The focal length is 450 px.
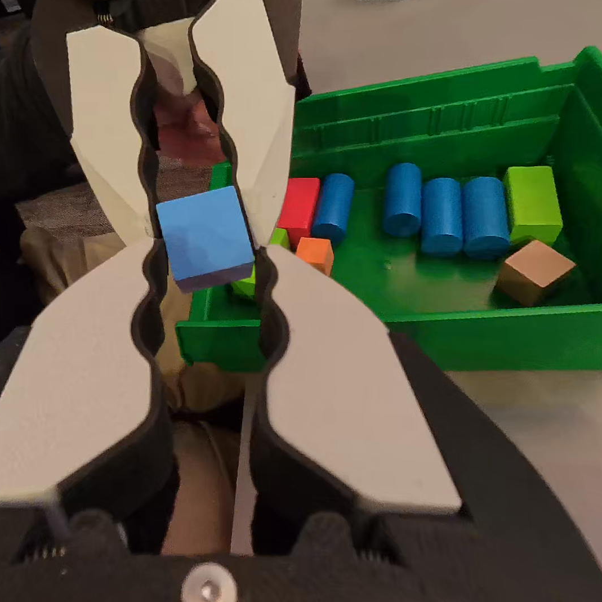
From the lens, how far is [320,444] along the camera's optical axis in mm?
73

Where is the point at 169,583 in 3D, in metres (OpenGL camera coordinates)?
(-0.015, -0.031, -0.049)

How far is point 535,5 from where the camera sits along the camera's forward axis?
577 mm

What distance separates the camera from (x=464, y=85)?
373 millimetres

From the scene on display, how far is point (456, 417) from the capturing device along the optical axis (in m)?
0.084

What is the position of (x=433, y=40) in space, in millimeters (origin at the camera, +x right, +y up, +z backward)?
(148, 313, -575)

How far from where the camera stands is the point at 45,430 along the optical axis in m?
0.065

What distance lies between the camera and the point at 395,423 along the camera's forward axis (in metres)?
0.080

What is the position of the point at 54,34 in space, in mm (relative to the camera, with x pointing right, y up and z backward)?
(-89, 96, -144)

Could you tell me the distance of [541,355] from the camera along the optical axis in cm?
31.2

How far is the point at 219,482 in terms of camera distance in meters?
0.358

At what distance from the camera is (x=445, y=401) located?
0.283 feet
